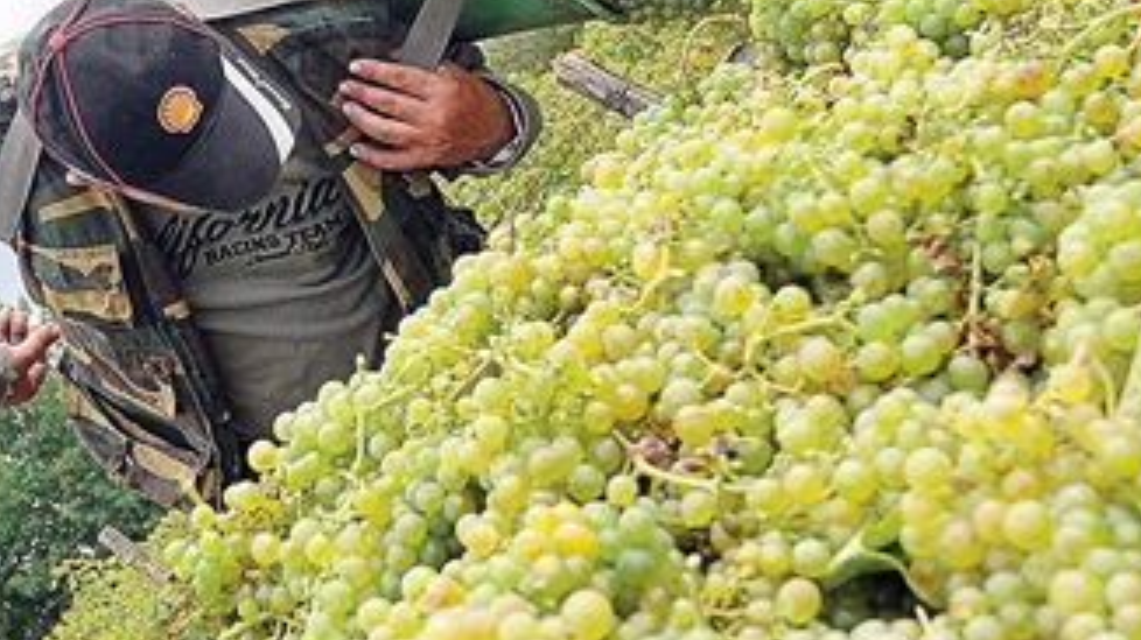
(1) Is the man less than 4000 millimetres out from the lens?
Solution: yes
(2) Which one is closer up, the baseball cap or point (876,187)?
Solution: point (876,187)
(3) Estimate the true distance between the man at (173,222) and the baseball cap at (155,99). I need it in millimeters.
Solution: 207 millimetres
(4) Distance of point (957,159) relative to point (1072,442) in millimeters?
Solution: 200 millimetres
